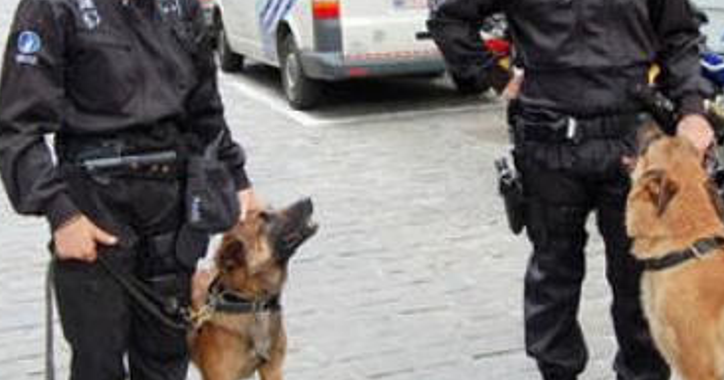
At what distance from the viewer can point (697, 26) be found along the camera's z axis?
12.2 ft

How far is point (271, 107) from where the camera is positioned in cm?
1191

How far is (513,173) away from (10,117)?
1.63 metres

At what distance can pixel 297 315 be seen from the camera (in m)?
5.52

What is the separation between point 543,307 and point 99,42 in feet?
5.52

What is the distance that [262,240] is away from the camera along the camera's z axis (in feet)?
11.5

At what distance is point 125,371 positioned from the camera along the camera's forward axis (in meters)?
3.34

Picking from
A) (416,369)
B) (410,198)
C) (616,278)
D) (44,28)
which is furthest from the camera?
(410,198)

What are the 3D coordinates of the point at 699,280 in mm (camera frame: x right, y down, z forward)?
(941, 251, 3233)

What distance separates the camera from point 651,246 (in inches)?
130

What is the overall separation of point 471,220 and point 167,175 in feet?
13.7

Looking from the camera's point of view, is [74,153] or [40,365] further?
[40,365]

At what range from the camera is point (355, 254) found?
6549 millimetres

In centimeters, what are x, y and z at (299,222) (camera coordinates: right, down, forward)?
(-18, 10, 349)

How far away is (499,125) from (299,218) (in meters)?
7.08

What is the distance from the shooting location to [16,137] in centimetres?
293

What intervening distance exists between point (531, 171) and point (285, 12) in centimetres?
815

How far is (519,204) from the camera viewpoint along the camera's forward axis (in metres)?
3.83

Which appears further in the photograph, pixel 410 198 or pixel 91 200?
pixel 410 198

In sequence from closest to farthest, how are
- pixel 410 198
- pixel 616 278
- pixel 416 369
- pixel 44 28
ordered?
pixel 44 28 → pixel 616 278 → pixel 416 369 → pixel 410 198

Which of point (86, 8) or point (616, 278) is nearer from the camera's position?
point (86, 8)

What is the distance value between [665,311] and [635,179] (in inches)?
15.2

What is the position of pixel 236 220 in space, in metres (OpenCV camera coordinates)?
(-0.35, 0.09, 3.35)
